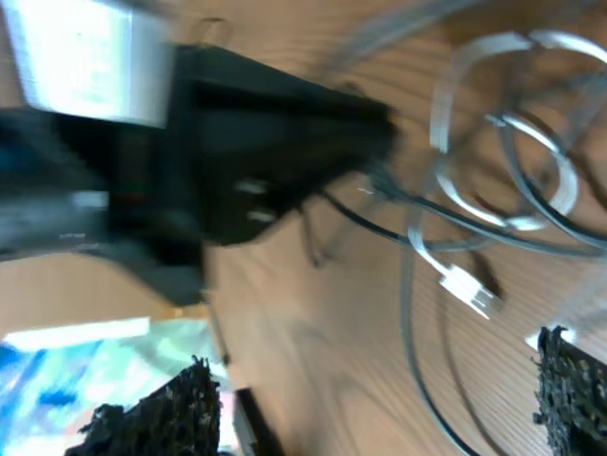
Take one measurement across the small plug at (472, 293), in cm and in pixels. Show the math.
True size ≈ 3.2 cm
Edge pixels: (448, 273), (496, 312)
Size in the image = √((496 − 448)² + (312 − 273)²) = 62 px
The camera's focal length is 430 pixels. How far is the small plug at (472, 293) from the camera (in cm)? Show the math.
Distance from the camera = focal length × true size ÷ size in the image = 430 × 3.2 ÷ 62 = 22.2 cm
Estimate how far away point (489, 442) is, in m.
0.222
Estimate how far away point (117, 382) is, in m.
0.901
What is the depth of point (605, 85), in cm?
16.5
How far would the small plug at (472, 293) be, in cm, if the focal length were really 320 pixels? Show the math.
Distance from the camera = focal length × true size ÷ size in the image = 320 × 3.2 ÷ 62 = 16.5 cm
